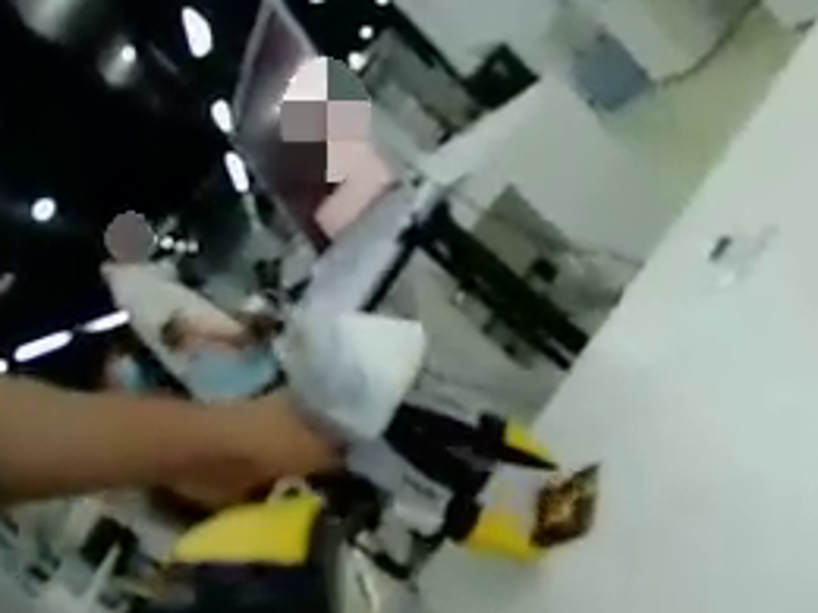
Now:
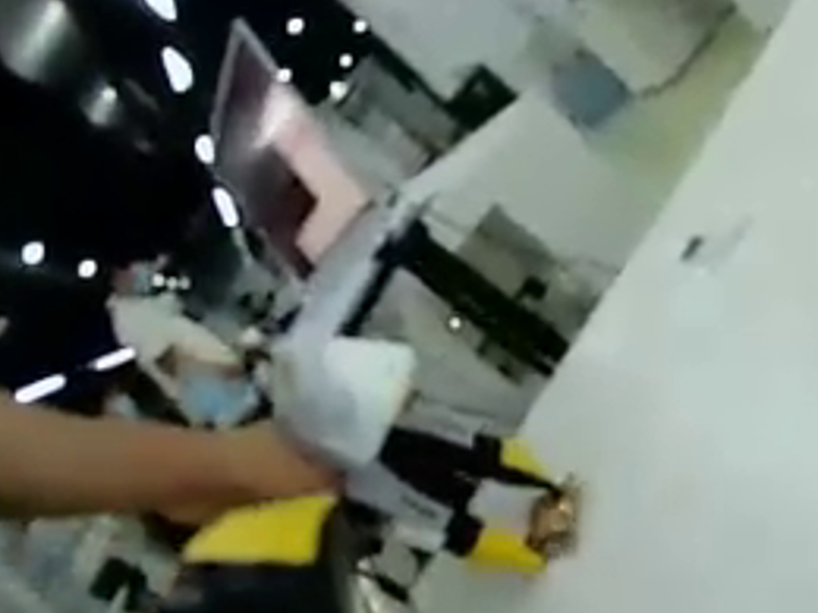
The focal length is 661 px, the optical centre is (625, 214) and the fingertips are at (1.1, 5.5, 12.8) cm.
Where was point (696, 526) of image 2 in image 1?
[713, 528]
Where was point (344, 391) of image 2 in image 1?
[355, 366]
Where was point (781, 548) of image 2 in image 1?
[801, 554]
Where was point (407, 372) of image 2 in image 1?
[418, 351]
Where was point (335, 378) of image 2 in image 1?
[347, 353]
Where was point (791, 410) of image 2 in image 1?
[817, 419]
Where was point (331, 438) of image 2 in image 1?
[339, 410]
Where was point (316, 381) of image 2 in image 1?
[328, 355]
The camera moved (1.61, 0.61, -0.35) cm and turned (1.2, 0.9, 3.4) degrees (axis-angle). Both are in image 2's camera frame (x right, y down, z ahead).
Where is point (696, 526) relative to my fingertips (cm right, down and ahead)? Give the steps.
In image 1: (713, 528)
Lens distortion: too large to triangulate
Depth: about 31.1 cm
Right of the camera: about 3.7 cm
Down from the camera: about 16.1 cm
From the fingertips = (right, down, depth) - fingertips = (3.7, 16.1, 31.1) - (1.1, 5.5, 12.8) = (2.6, 10.6, 18.3) cm
Between the fingers? no
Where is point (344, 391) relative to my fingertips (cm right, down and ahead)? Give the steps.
In image 1: (355, 366)
Lens distortion: too large to triangulate
Depth: about 31.4 cm
Right of the camera: about -14.7 cm
Down from the camera: about 9.2 cm
From the fingertips = (right, down, depth) - fingertips = (-14.7, 9.2, 31.4) - (1.1, 5.5, 12.8) = (-15.8, 3.7, 18.6) cm
Between the fingers? no
